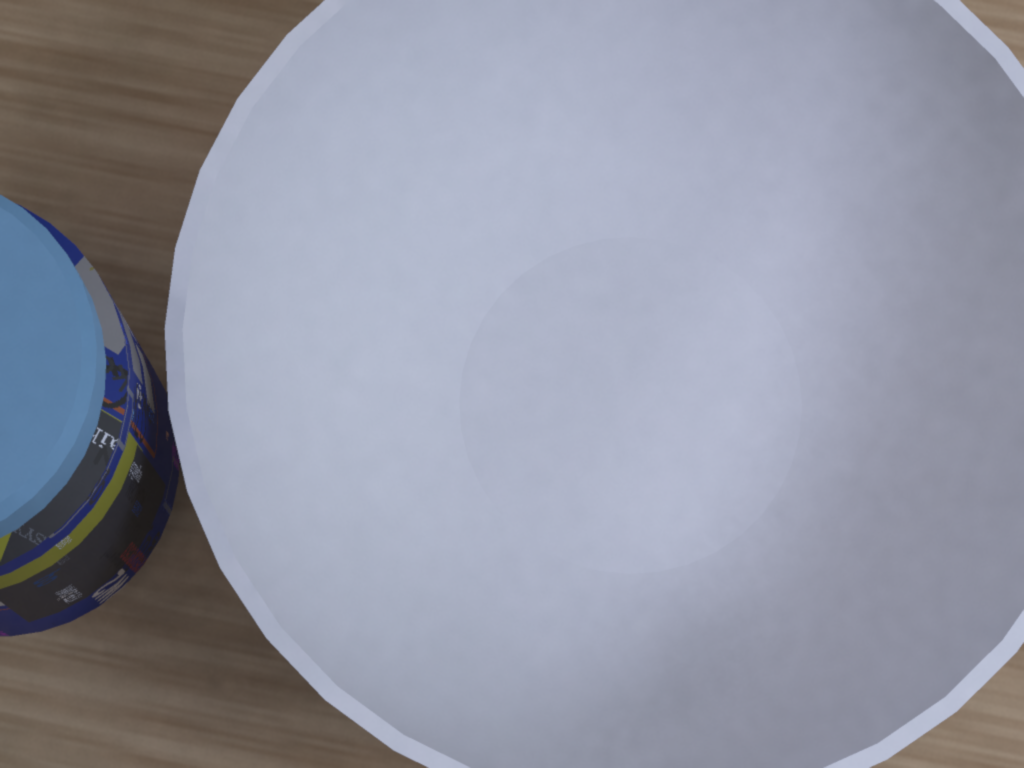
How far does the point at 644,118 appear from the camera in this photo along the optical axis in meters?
0.564

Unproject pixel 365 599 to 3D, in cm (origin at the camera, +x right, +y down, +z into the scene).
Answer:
(-2.6, 3.8, 53.6)

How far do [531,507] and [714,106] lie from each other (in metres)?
0.082

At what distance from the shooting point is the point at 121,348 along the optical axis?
484 millimetres

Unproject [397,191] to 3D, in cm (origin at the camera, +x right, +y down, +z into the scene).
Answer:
(-2.1, -3.6, 55.7)

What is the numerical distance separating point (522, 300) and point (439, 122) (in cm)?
3.8

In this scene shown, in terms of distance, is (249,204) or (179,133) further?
(179,133)

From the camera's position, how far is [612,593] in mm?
556

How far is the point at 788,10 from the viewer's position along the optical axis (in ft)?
1.778

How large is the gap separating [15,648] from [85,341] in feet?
0.368

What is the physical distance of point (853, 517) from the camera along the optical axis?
0.555 meters

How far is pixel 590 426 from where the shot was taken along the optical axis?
563 mm

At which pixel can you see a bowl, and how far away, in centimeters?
(617, 373), 56.5 centimeters

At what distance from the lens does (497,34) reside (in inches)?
21.56

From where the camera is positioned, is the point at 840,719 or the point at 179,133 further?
the point at 179,133

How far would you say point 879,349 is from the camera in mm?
560

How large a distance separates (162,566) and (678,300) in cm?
10.9
